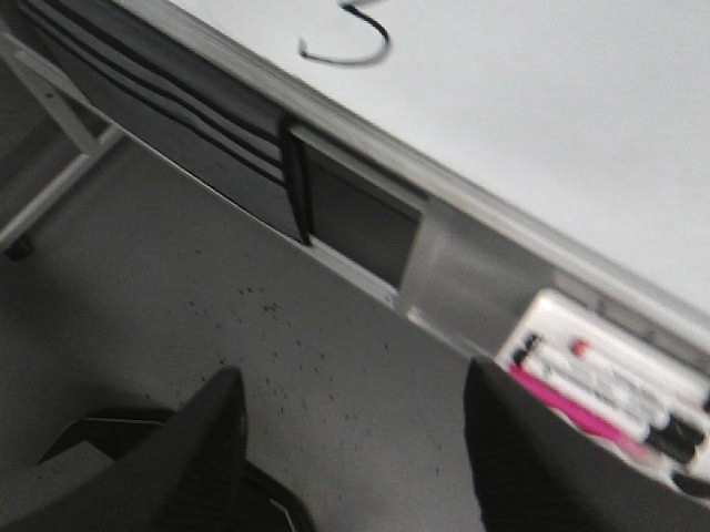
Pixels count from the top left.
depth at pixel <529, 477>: 8.1 centimeters
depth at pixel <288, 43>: 31.0 centimeters
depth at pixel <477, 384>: 10.5 centimeters
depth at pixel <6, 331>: 109.8 centimeters
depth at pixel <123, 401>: 105.0 centimeters
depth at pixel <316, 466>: 101.1 centimeters
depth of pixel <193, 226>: 117.3 centimeters
